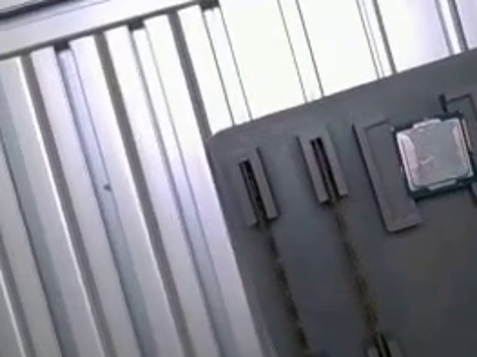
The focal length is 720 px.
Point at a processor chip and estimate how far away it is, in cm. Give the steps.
Pixel: (436, 164)
Edges: (426, 119), (444, 191)
Size in pixels = sqrt((444 - 426)^2 + (191 - 119)^2) = 74 px
Physical size: about 3.7 cm
Depth = focal length * physical size / size in pixels = 720 * 3.7 / 74 = 36.0 cm
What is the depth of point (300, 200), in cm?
36.2
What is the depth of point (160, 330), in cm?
37.1
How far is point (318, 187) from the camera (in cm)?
34.3
